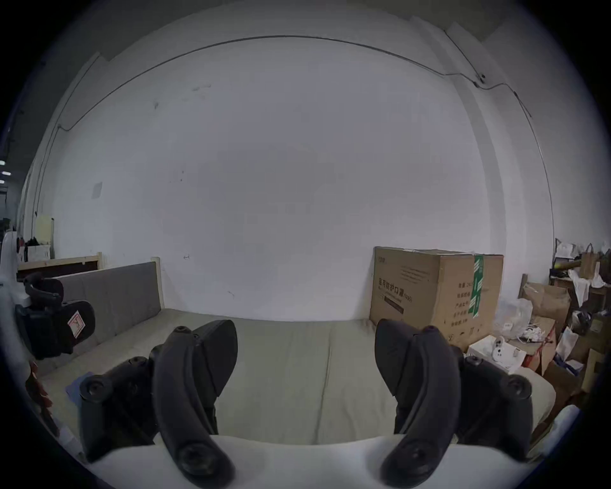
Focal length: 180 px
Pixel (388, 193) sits 1.107 meters from the camera.
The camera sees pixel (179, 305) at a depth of 1.056 meters.
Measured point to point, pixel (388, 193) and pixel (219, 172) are 1.139 meters apart.
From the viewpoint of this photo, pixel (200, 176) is 1.041 meters away.
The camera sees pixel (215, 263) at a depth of 1.068 meters.
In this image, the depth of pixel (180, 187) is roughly 1.033 meters.
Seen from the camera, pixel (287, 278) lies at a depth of 1.097 meters.
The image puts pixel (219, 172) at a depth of 1.050 meters.
